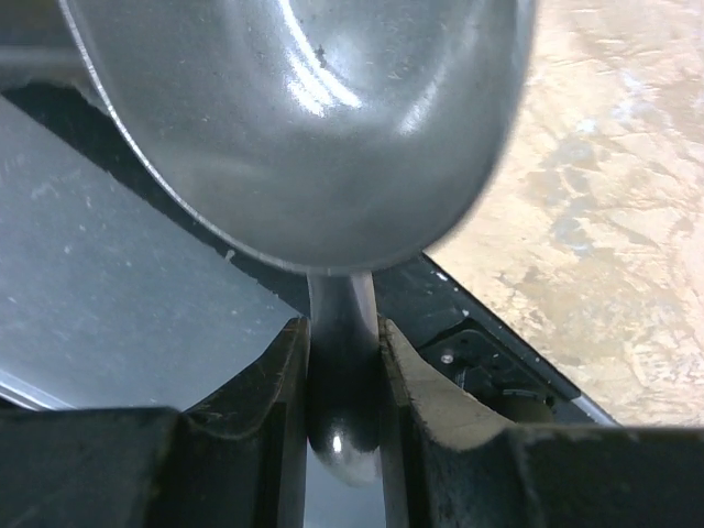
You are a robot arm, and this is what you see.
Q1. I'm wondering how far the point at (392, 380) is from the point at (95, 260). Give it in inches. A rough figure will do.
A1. about 14 in

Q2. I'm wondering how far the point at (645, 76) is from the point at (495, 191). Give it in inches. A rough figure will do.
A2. about 4 in

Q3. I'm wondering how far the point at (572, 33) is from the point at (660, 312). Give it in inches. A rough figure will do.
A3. about 8 in

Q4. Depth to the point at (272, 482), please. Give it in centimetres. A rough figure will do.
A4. about 8 cm

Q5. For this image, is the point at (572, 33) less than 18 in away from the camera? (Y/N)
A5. Y

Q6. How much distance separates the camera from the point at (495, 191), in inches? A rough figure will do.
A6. about 11 in

